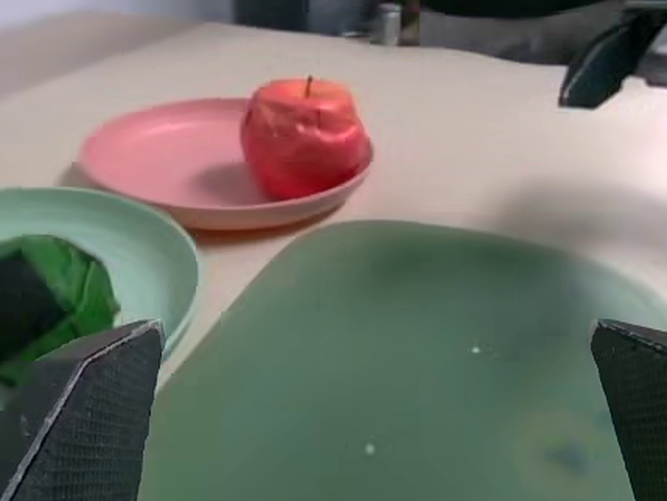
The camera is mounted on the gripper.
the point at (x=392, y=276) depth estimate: 32.3cm.
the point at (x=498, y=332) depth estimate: 28.4cm.
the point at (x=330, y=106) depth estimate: 37.7cm.
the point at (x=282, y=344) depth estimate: 27.1cm.
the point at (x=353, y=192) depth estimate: 37.9cm.
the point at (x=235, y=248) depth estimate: 34.5cm.
